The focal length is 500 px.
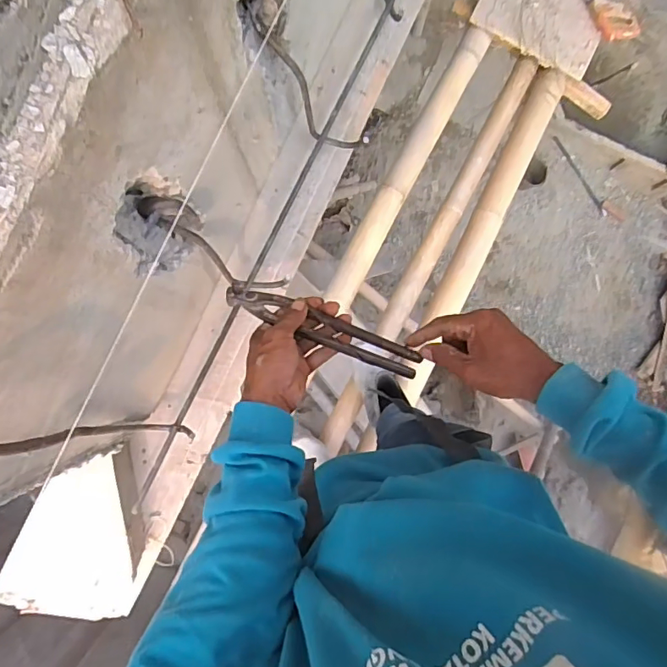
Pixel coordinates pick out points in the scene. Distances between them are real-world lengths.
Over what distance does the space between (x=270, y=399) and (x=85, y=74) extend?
28.8 centimetres

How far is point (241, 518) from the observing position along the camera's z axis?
1.291ft

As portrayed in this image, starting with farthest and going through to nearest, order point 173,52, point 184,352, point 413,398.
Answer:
point 413,398
point 184,352
point 173,52

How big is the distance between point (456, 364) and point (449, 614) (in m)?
0.248

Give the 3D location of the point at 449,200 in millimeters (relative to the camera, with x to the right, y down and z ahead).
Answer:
(324, -371, 1393)

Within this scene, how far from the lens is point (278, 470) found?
0.428 meters

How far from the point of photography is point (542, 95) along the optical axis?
1398mm

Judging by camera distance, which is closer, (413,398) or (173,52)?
(173,52)

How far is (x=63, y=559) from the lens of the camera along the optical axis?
26.13 inches

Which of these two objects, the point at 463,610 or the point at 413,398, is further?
the point at 413,398

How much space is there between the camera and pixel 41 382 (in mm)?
354

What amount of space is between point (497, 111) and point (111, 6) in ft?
4.439

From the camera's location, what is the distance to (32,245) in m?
0.285

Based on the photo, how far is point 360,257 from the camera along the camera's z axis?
1.342 meters

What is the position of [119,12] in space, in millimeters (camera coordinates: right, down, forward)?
(-118, -177, 277)

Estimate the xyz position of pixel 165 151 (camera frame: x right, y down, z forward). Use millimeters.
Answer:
(-129, -139, 384)

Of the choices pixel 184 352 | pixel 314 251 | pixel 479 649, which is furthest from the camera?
pixel 314 251

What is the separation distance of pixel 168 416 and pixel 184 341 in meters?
0.108

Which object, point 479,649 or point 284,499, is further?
point 284,499

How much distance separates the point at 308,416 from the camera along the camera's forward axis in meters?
2.752

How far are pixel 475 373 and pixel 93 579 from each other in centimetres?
57.5

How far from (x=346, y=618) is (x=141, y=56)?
1.162 feet

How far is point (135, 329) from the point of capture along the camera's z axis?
465 millimetres
